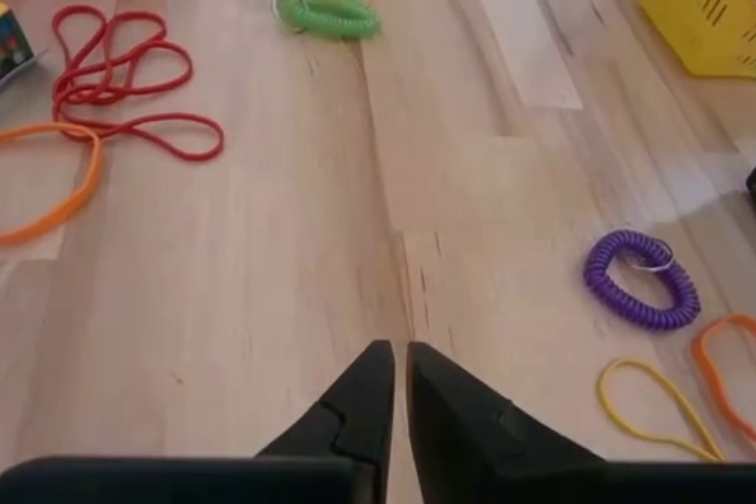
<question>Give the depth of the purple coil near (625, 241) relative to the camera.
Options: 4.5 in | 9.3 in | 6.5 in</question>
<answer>9.3 in</answer>
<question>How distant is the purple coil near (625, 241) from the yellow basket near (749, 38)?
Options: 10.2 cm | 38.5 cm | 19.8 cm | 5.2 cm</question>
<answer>19.8 cm</answer>
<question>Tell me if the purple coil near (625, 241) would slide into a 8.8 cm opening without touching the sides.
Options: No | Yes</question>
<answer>Yes</answer>
